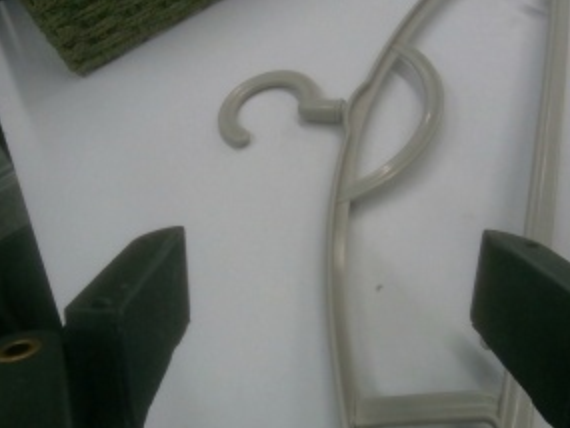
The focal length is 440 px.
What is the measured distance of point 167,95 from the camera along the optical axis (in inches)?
11.85

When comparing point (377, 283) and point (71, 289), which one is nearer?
point (377, 283)

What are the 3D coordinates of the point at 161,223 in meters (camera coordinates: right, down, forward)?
(-0.068, 0.005, 0.240)

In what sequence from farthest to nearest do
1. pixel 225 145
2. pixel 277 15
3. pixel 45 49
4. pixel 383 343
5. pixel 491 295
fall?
pixel 45 49 → pixel 277 15 → pixel 225 145 → pixel 383 343 → pixel 491 295

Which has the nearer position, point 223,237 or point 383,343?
point 383,343

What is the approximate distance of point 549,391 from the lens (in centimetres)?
7.5

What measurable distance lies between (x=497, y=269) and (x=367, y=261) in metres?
0.110

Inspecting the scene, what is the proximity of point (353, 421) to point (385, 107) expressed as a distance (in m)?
0.170

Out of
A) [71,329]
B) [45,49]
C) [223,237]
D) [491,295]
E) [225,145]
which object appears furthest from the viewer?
[45,49]

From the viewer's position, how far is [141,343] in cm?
7.3

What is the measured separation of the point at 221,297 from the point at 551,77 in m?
0.212

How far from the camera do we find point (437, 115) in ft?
0.756

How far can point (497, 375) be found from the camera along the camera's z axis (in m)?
0.164

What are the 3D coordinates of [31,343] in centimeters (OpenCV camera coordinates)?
(-3.9, 2.0, 6.6)

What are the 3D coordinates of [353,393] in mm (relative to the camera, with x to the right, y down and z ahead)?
(27, 70, 168)

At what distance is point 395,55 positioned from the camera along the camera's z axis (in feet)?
0.877

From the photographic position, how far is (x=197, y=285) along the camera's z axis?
214 mm

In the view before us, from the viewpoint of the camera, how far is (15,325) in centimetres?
30.2

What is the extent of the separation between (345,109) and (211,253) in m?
0.109

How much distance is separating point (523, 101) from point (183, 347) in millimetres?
217

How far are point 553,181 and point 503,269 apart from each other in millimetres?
142

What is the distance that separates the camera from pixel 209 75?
30.4cm
